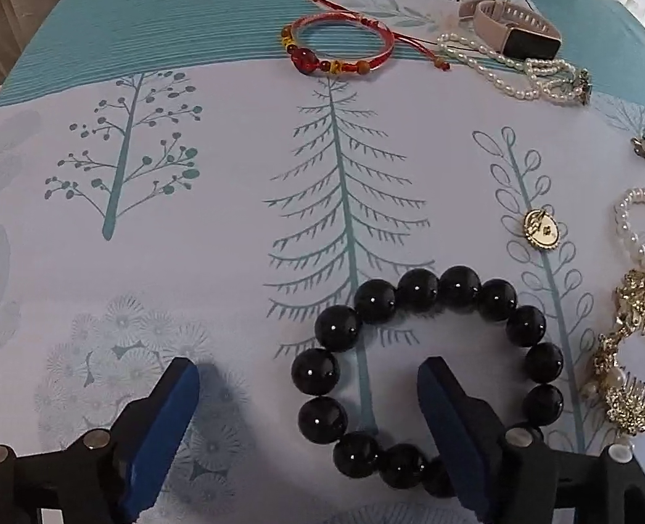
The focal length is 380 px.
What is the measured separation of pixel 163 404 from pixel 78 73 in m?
0.220

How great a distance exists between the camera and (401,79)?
18.1 cm

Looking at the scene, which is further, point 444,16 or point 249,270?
point 444,16

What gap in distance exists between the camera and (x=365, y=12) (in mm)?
209

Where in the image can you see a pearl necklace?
[523, 68]

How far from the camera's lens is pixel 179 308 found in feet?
0.430

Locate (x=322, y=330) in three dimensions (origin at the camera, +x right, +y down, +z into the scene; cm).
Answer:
(0.0, 2.2, 12.0)

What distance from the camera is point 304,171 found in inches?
6.12

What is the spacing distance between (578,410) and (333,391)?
0.101m

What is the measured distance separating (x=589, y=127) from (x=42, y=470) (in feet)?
0.942

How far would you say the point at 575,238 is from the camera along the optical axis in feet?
0.486

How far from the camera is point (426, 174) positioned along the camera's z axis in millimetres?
157

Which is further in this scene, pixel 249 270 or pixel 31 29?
pixel 31 29

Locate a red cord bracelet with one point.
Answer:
(338, 46)

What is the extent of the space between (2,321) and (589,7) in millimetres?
547

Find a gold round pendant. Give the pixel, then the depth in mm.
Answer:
[541,231], 144 mm

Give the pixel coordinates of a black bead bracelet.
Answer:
(419, 290)

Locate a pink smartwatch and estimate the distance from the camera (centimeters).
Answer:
(517, 31), 17.9 centimeters

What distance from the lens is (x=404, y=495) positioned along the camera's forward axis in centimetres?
10.9

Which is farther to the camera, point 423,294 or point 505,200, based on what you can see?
point 505,200

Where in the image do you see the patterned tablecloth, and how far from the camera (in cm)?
(196, 253), 14.0 cm

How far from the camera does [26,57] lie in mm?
198

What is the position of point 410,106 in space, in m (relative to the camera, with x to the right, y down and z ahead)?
(0.044, -0.077, 0.173)
